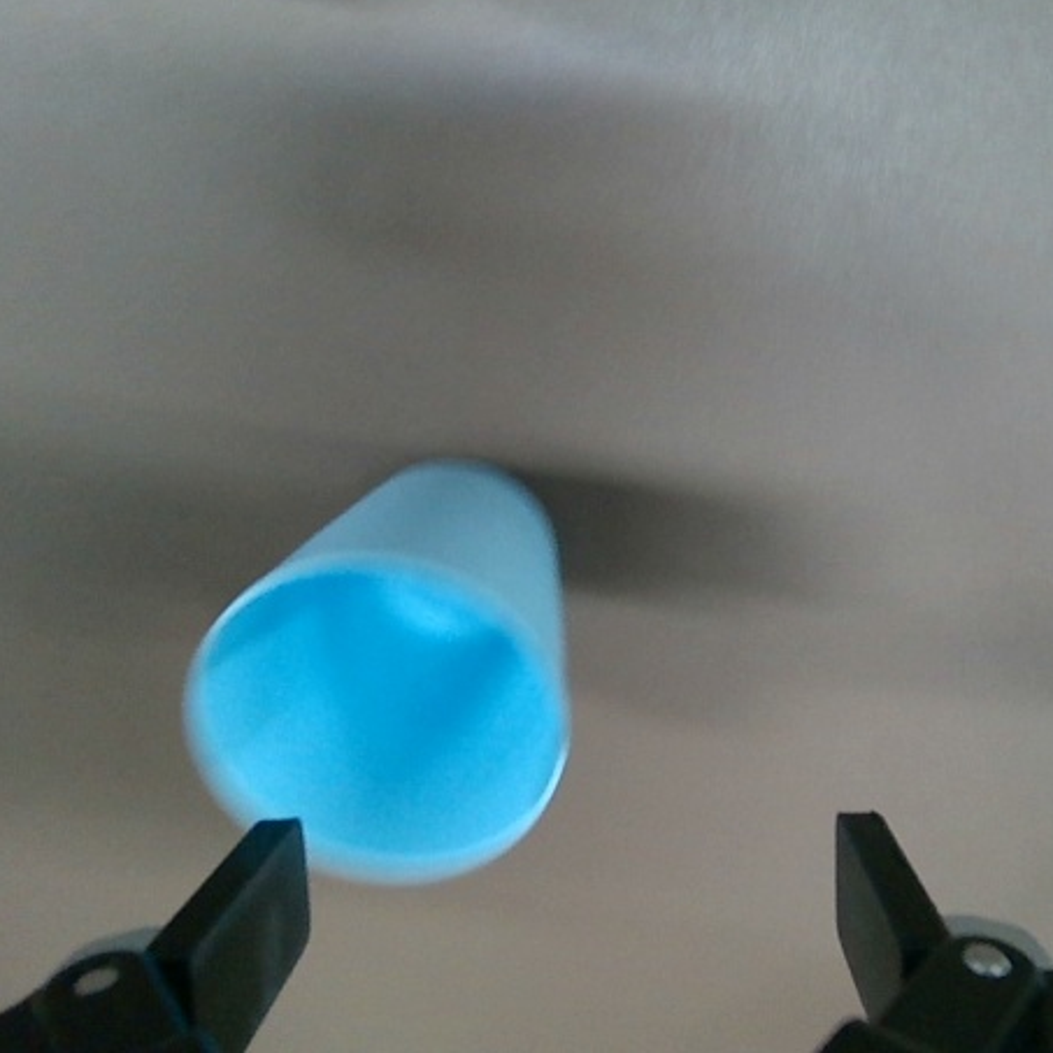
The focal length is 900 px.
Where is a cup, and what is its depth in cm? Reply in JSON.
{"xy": [377, 698], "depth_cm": 24.1}
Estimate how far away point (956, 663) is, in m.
0.270
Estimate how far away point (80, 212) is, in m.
0.224
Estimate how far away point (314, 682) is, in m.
0.231
